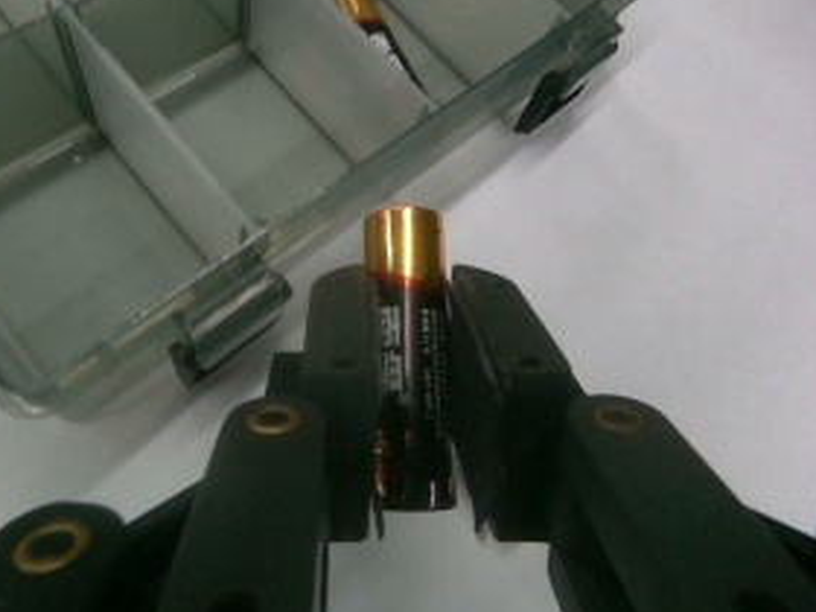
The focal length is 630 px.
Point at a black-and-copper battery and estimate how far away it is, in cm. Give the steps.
Position in the image: (403, 246)
Opposite edges: (402, 207), (415, 507)
Size in pixels = sqrt((415 - 402)**2 + (507 - 207)**2) = 300 px
True size ~ 4.4 cm
Distance = focal length * true size / size in pixels = 630 * 4.4 / 300 = 9.2 cm
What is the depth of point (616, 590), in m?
0.062
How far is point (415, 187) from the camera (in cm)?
17.7
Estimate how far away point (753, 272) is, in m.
0.191
